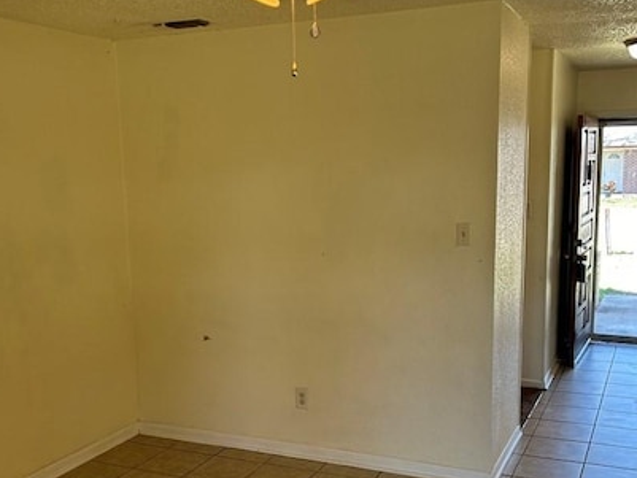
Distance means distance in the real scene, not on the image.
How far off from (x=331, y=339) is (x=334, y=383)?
0.24 meters

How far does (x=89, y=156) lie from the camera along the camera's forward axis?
3783 millimetres

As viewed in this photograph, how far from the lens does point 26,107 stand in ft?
11.1

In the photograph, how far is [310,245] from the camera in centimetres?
363

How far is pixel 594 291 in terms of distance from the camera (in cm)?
626

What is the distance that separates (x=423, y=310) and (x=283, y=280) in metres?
0.77

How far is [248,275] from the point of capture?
3.80 m

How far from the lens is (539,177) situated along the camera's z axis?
4.80m

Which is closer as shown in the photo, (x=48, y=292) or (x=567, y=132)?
(x=48, y=292)

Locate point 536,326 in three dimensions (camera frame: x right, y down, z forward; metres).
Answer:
(1.50, 0.61, 4.85)

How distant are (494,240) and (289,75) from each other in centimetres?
131

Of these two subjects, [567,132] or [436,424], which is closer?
[436,424]

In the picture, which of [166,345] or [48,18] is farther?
[166,345]

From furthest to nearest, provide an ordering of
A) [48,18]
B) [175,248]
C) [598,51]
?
1. [598,51]
2. [175,248]
3. [48,18]

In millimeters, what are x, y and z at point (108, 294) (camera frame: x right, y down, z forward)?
(-1179, 315, 3929)

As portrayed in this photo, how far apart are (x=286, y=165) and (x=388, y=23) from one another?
844 millimetres

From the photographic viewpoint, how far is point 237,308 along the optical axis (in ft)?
12.6

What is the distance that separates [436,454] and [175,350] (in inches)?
62.6

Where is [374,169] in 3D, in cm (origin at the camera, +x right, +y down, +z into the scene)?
(27, -34, 346)

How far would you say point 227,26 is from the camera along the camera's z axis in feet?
11.9

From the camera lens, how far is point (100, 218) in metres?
3.87

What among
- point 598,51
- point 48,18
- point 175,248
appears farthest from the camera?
point 598,51

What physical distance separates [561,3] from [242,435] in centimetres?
273
